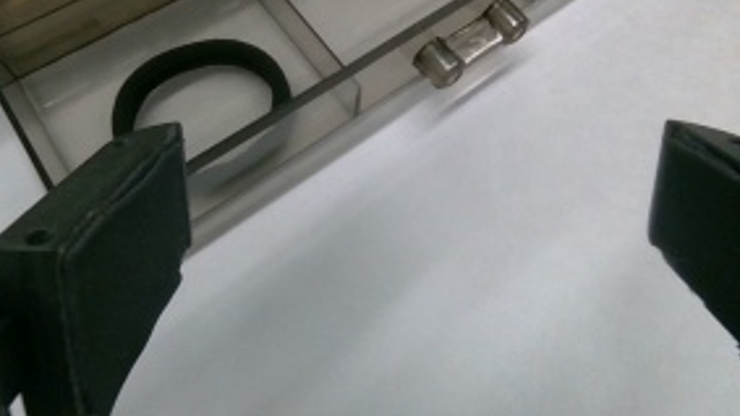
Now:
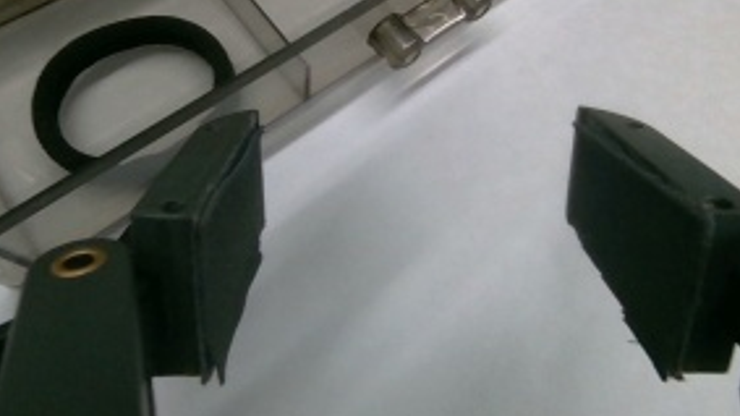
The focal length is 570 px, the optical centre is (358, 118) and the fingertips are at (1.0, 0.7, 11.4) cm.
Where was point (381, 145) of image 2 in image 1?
[422, 159]
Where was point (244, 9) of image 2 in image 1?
[299, 32]
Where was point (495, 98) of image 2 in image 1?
[530, 115]
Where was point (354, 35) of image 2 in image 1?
[401, 57]
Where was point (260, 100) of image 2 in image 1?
[313, 117]
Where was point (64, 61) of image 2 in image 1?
[138, 80]
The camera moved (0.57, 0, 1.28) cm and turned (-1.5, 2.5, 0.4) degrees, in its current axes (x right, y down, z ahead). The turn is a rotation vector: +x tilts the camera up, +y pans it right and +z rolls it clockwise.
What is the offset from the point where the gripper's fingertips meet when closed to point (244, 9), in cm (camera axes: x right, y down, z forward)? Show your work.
In image 1: (299, 32)
Lens distortion: small
Corrected for the turn = (299, 32) rotated by (1.5, -2.5, -0.4) degrees = (273, 17)
Shift in x = 273 - 244 = 29 px
Pixels from centre = 273 - 358 = -85 px
Depth = (focal length × move right - pixels from centre × move ahead) / shift = (570 × 0.57 - (-85) × 1.28) / 29 = (324.9 - (-108.8)) / 29 = 433.7 / 29 = 15.0 cm
Right of the camera = (x - centre x) × depth / focal length = (244 - 358) × 15.0 / 570 = -3.0 cm
Down from the camera = (y - centre y) × depth / focal length = (9 - 118) × 15.0 / 570 = -2.9 cm
Offset = (right, down, depth) - fingertips = (-3.0, -2.9, 15.0) - (1.0, 0.7, 11.4) = (-4.0, -3.6, 3.6) cm
Between the fingers? no
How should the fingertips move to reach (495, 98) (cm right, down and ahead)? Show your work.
In image 1: (530, 115)
Lens distortion: small
Corrected for the turn = (530, 115) rotated by (1.5, -2.5, -0.4) degrees = (503, 99)
Shift in x = 503 - 495 = 8 px, too small to triangulate
Estimated depth ≈ 15.6 cm
Right of the camera = (x - centre x) × depth / focal length = (495 - 358) × 15.6 / 570 = 3.7 cm
Down from the camera = (y - centre y) × depth / focal length = (98 - 118) × 15.6 / 570 = -0.5 cm
Offset = (right, down, depth) - fingertips = (3.7, -0.5, 15.6) - (1.0, 0.7, 11.4) = (2.7, -1.2, 4.2) cm
Between the fingers? no
